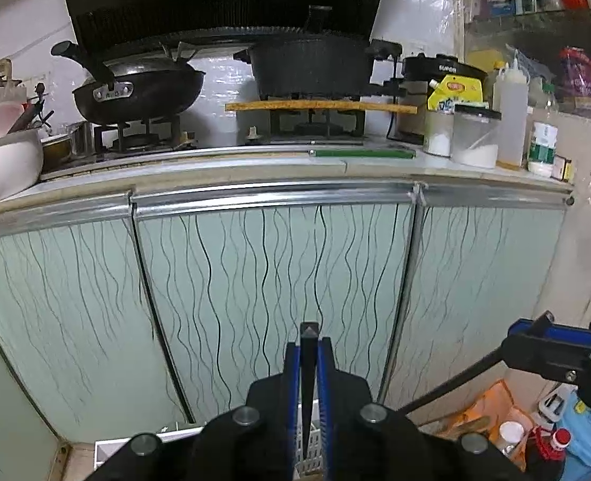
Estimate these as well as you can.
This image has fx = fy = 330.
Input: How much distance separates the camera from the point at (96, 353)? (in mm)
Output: 527 mm
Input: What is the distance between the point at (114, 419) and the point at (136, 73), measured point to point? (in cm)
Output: 76.1 cm
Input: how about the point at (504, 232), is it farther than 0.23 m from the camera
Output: Yes
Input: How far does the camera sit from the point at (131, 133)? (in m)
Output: 0.764 m
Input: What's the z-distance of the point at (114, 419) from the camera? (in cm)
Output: 60.6 cm
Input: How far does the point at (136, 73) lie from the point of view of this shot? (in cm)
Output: 51.6 cm
